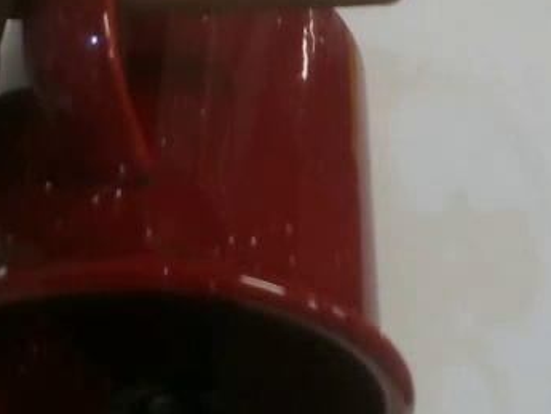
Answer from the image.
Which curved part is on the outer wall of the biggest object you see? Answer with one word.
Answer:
handle
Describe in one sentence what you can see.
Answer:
A glossy red mug fills much of the view, with its dark inside visible at the bottom and a whitish surface to the right.
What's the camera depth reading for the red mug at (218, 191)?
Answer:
Around 6.7 inches.
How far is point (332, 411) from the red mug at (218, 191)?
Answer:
Around 2.4 inches.
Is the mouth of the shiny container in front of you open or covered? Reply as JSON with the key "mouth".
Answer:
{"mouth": "open"}
